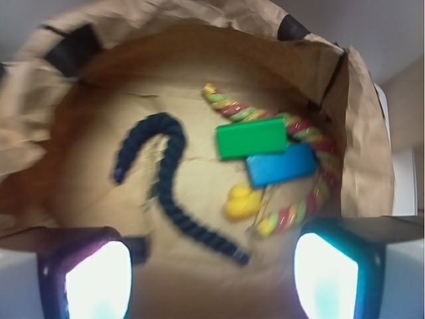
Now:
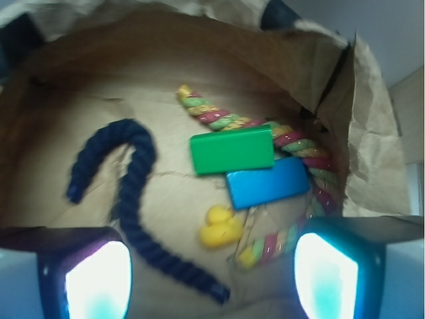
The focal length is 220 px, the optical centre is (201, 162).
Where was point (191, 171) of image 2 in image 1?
[216, 156]
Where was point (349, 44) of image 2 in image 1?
[345, 52]
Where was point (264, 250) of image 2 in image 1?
[278, 221]
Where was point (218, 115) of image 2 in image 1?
[238, 109]
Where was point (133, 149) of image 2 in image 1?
[167, 138]
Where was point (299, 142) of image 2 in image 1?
[307, 130]
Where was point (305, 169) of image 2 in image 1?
[312, 153]
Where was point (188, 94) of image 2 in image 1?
[213, 90]
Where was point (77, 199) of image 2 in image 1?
[120, 179]
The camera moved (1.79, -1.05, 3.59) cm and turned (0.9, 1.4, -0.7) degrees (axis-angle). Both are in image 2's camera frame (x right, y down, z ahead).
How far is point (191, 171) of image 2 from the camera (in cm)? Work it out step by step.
Match in image 1: (216, 156)
Lens distortion: small
Without the rotation = (216, 156) rotated by (-0.9, -1.4, 0.7) degrees = (211, 160)
Shift in x = 211 − 191 = 20 px
Pixels from centre = 211 − 201 = 10 px
Depth = (focal length × move right − pixels from centre × move ahead) / shift = (220 × 1.79 − 10 × 3.59) / 20 = (393.8 − 35.9) / 20 = 357.9 / 20 = 17.9 cm
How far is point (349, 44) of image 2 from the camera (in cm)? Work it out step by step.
Match in image 1: (345, 52)
Lens distortion: too large to triangulate
Depth ≈ 9.5 cm
